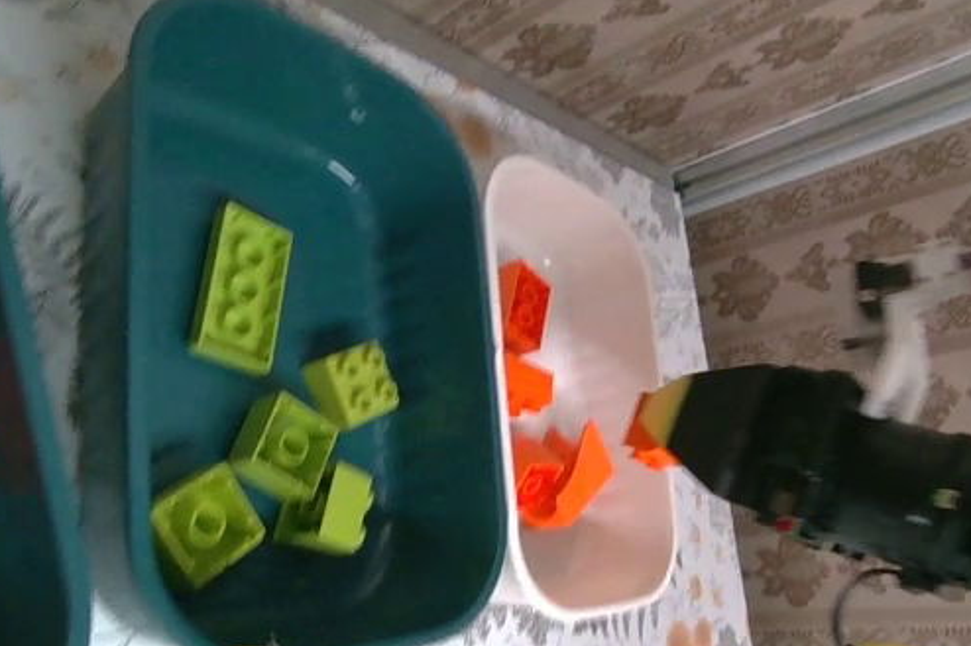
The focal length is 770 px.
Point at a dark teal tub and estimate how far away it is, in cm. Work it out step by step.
Pixel: (236, 105)
Edge pixels: (87, 335), (490, 316)
Size in the image = √((490 - 87)² + (335 - 316)²) = 403 px
Real size ≈ 16.2 cm
Depth = focal length · real size / size in the image = 770 · 16.2 / 403 = 31.0 cm
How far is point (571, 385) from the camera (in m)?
0.515
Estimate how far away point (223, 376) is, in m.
0.313
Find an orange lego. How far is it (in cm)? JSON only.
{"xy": [525, 291], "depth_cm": 46.1}
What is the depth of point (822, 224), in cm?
72.7
